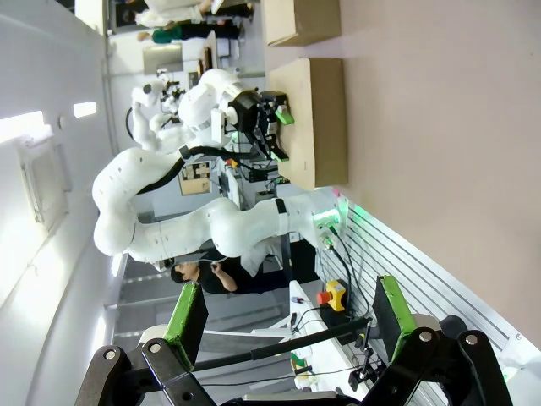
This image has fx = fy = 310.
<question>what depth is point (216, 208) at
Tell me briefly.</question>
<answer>Roughly 33.8 inches.</answer>
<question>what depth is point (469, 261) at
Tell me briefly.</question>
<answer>Roughly 12.6 inches.</answer>
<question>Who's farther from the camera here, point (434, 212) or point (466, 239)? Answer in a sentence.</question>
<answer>That's point (434, 212).</answer>
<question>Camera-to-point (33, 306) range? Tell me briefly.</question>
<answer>Close to 71.1 inches.</answer>
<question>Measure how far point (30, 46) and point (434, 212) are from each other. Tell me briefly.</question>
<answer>Just about 133.8 inches.</answer>
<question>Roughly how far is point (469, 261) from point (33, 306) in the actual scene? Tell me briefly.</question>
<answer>Roughly 104.6 inches in a straight line.</answer>
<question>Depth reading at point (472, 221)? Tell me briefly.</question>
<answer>Looks like 12.2 inches.</answer>
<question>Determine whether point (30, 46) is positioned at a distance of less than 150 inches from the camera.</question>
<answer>Yes</answer>
